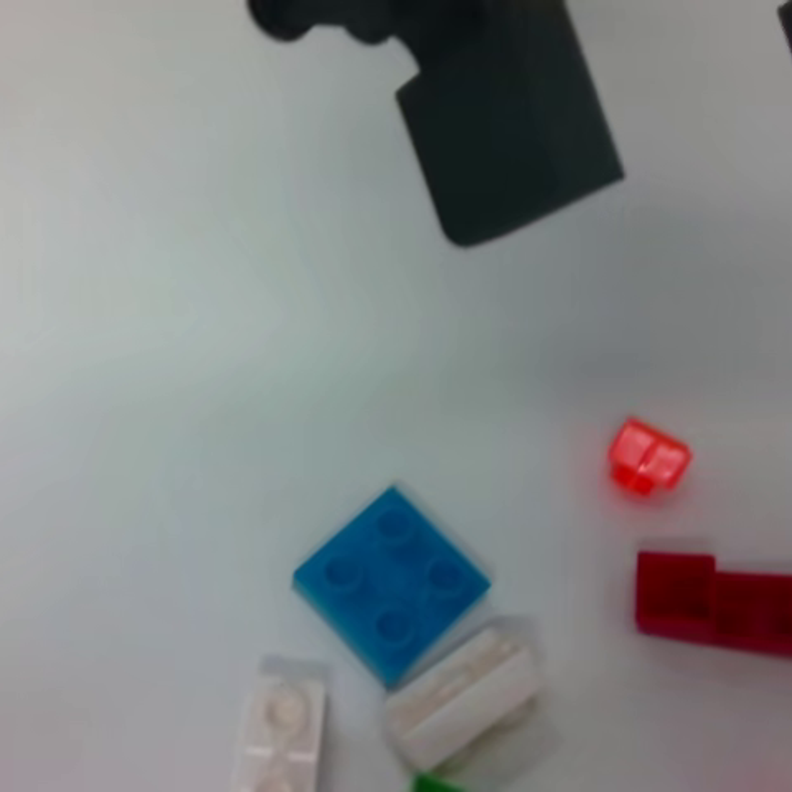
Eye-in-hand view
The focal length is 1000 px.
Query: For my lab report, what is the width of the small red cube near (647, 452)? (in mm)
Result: 17 mm
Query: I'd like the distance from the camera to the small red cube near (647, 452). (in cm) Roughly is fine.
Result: 23 cm
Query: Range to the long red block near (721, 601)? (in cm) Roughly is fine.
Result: 22 cm
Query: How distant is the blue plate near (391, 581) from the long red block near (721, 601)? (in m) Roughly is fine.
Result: 0.07 m
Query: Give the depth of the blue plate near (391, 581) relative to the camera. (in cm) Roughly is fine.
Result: 22 cm
